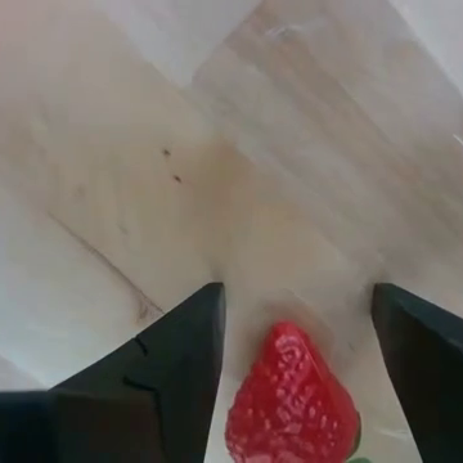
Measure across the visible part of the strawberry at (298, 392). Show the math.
True span ≈ 2.6 cm
Opposite edges: (238, 392), (346, 392)
Span in pixels = 346 - 238 = 108 px
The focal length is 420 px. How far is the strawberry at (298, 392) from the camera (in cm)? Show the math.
Distance = focal length × true span / span in pixels = 420 × 2.6 / 108 = 10.1 cm
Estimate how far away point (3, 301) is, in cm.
10.6
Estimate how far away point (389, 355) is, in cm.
9.8
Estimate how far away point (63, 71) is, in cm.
8.6
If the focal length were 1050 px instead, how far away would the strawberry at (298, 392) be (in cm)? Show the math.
Distance = focal length × true span / span in pixels = 1050 × 2.6 / 108 = 25.3 cm
